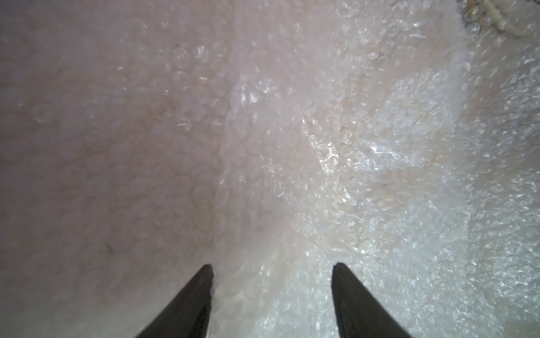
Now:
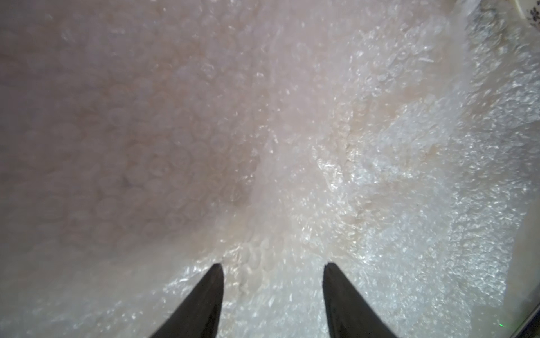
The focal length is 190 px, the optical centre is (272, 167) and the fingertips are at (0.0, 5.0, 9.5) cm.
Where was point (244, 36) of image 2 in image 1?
[217, 83]
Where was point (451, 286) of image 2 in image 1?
[475, 296]
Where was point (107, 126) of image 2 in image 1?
[87, 197]
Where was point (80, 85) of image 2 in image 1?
[56, 162]
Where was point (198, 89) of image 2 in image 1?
[175, 144]
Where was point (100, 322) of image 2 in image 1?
out of view
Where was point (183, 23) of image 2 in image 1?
[153, 83]
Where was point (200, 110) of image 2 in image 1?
[179, 164]
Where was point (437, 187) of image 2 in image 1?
[445, 177]
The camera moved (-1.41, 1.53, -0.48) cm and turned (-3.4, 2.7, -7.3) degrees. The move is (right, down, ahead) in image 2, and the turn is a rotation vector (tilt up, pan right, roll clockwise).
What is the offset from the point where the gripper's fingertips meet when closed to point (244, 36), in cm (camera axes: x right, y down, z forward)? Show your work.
Match in image 1: (217, 83)
Lens distortion: small
Corrected for the turn = (217, 83) rotated by (3.4, -2.7, 7.3) degrees = (218, 61)
Parallax in x = 218 − 244 = -26 px
Pixels from centre = 218 − 272 = -54 px
Depth = (focal length × move right − pixels from centre × move ahead) / parallax = (190 × (-1.41) − (-54) × (-0.48)) / (-26) = (-267.9 − 25.92) / (-26) = -293.82 / (-26) = 11.3 cm
Right of the camera ≈ -1.7 cm
Down from the camera ≈ -7.3 cm
From the fingertips = (right, down, depth) − fingertips = (-1.7, -7.3, 11.3) − (0.0, 5.0, 9.5) = (-1.7, -12.3, 1.8) cm
Between the fingers? no
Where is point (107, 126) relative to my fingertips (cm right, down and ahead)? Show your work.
Match in image 1: (87, 197)
Lens distortion: small
Corrected for the turn = (87, 197) rotated by (3.4, -2.7, 7.3) degrees = (68, 161)
Parallax in x = 68 − 107 = -39 px
Pixels from centre = 68 − 272 = -204 px
Depth = (focal length × move right − pixels from centre × move ahead) / parallax = (190 × (-1.41) − (-204) × (-0.48)) / (-39) = (-267.9 − 97.92) / (-39) = -365.82 / (-39) = 9.4 cm
Right of the camera = (x − centre x) × depth / focal length = (107 − 272) × 9.4 / 190 = -8.2 cm
Down from the camera = (y − centre y) × depth / focal length = (126 − 167) × 9.4 / 190 = -2.0 cm
From the fingertips = (right, down, depth) − fingertips = (-8.2, -2.0, 9.4) − (0.0, 5.0, 9.5) = (-8.2, -7.0, -0.1) cm
Between the fingers? no
